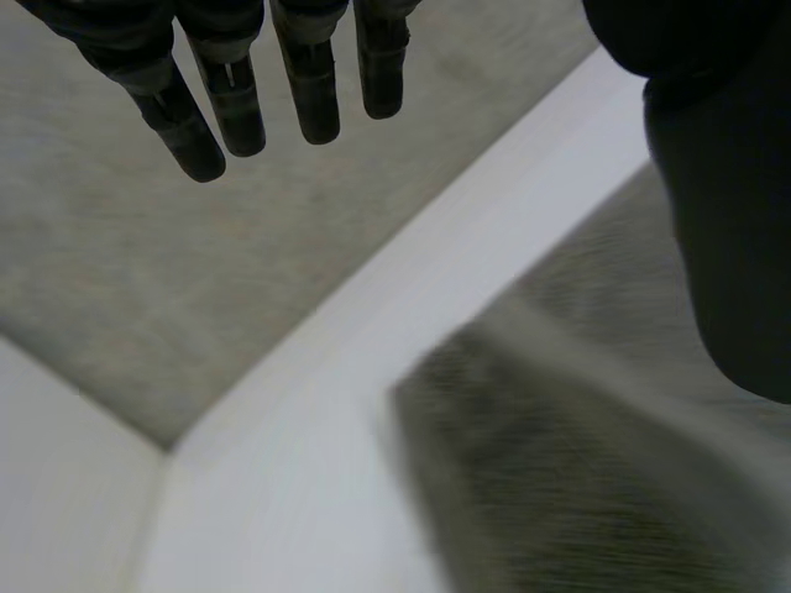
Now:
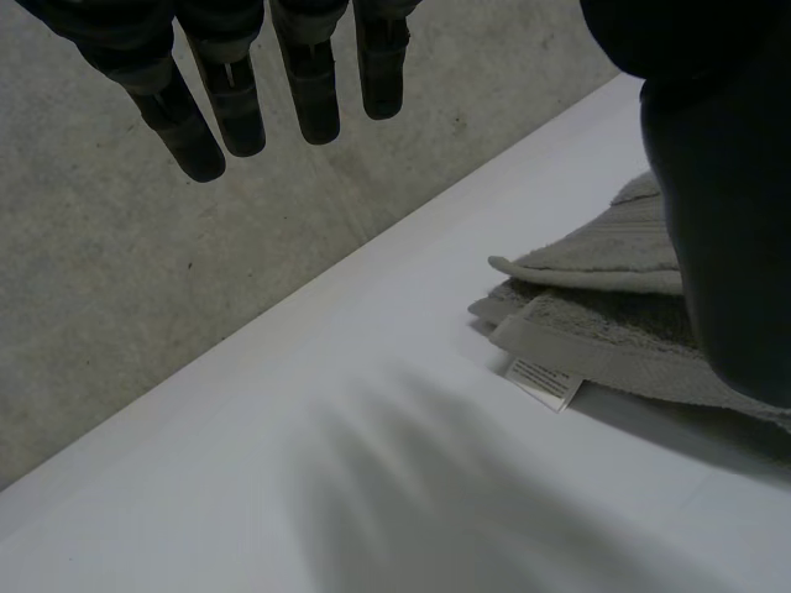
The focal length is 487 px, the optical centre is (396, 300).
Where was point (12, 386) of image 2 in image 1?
[190, 330]
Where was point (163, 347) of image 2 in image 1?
[309, 281]
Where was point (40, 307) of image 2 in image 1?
[198, 256]
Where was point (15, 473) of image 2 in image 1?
[207, 406]
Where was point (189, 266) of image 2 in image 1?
[321, 198]
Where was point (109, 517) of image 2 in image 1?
[316, 432]
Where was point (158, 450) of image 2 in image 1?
[339, 372]
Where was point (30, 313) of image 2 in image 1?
[191, 263]
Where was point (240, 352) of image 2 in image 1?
[387, 275]
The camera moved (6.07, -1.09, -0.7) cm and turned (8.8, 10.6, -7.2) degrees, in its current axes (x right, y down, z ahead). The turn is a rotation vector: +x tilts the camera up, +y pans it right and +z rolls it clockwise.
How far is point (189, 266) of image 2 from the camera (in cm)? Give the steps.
In image 1: (321, 198)
Lens distortion: small
Corrected for the turn = (321, 198) rotated by (-8.8, -10.6, 7.2) degrees = (237, 257)
Disparity in x = 237 − 189 = 48 px
Pixels from centre = 237 − 396 = -159 px
Depth = (focal length × move right − pixels from centre × move ahead) ÷ disparity = (487 × 6.07 − (-159) × (-0.7)) ÷ 48 = (2956.09 − 111.3) ÷ 48 = 2844.79 ÷ 48 = 59.3 cm
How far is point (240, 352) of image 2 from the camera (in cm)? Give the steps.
In image 1: (387, 275)
Lens distortion: small
Corrected for the turn = (387, 275) rotated by (-8.8, -10.6, 7.2) degrees = (294, 344)
Disparity in x = 294 − 240 = 54 px
Pixels from centre = 294 − 396 = -102 px
Depth = (focal length × move right − pixels from centre × move ahead) ÷ disparity = (487 × 6.07 − (-102) × (-0.7)) ÷ 54 = (2956.09 − 71.4) ÷ 54 = 2884.69 ÷ 54 = 53.4 cm
